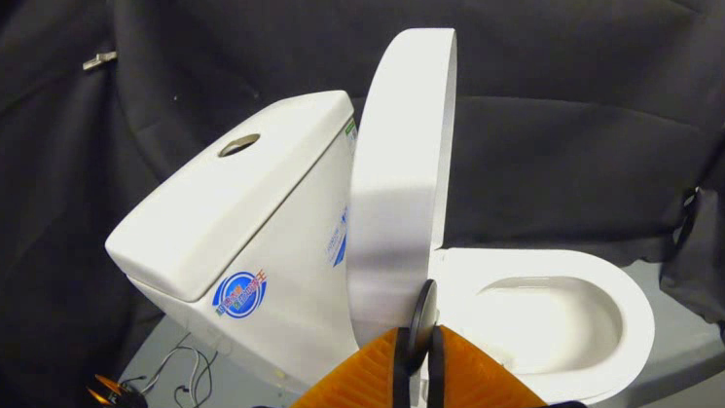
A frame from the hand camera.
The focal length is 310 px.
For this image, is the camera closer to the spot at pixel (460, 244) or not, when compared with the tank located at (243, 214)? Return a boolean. False
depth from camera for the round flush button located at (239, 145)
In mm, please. 320 mm
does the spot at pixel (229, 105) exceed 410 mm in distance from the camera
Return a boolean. True
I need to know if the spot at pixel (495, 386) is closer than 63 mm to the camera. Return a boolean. False
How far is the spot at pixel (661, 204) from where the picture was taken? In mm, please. 669 mm
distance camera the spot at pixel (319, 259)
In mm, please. 341 mm
